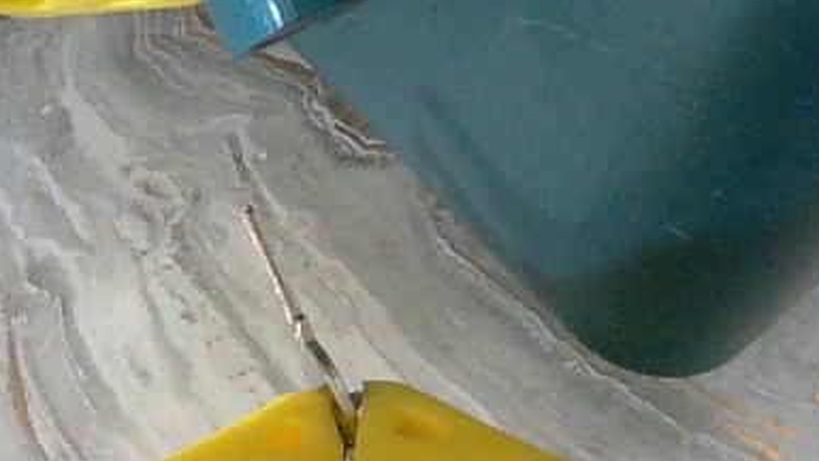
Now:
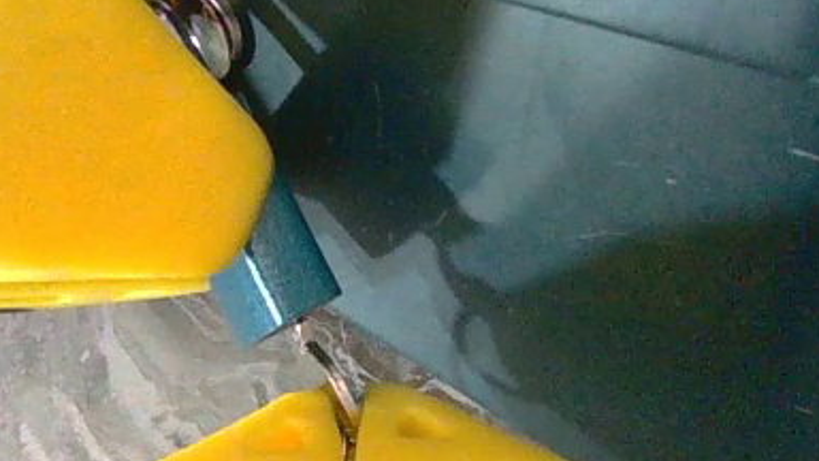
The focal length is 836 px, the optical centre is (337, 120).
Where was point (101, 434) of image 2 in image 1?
[67, 183]
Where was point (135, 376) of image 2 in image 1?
[101, 129]
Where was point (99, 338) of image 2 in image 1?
[60, 92]
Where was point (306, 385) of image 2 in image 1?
[280, 136]
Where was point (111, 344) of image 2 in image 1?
[74, 98]
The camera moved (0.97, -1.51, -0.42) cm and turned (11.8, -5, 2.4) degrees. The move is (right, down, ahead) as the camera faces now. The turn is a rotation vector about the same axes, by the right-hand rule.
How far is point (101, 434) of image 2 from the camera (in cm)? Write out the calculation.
Same point in image 1: (67, 183)
Lens distortion: small
Corrected for the turn = (67, 183) rotated by (-11.8, 5, -2.4) degrees = (144, 368)
Disparity in y = 368 - 434 = -66 px
Pixels from centre = 368 - 120 = 248 px
Depth = (focal length * move down - pixels from centre * move ahead) / disparity = (836 * (-1.51) - 248 * (-0.42)) / (-66) = (-1262.36 - (-104.16)) / (-66) = -1158.2 / (-66) = 17.5 cm
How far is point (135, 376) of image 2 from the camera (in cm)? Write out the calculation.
Same point in image 1: (101, 129)
Lens distortion: small
Corrected for the turn = (101, 129) rotated by (-11.8, 5, -2.4) degrees = (178, 311)
Disparity in y = 311 - 376 = -65 px
Pixels from centre = 311 - 120 = 191 px
Depth = (focal length * move down - pixels from centre * move ahead) / disparity = (836 * (-1.51) - 191 * (-0.42)) / (-65) = (-1262.36 - (-80.22)) / (-65) = -1182.14 / (-65) = 18.2 cm
